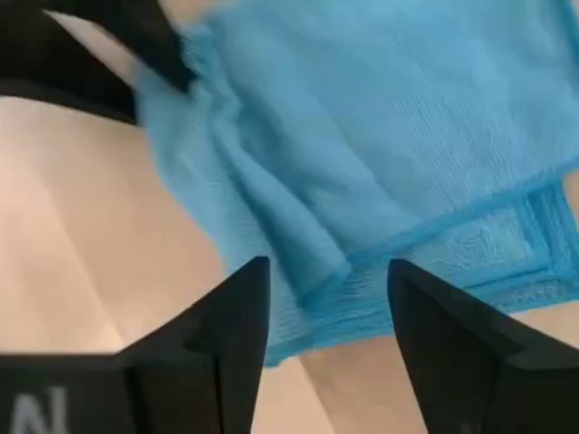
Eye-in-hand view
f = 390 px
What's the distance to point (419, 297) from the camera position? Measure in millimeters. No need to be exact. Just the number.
84
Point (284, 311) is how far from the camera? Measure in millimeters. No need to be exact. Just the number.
169
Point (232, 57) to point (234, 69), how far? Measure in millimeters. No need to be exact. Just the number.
6
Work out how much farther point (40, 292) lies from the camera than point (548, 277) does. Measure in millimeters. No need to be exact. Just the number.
80
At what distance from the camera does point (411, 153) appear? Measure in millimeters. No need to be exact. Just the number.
165
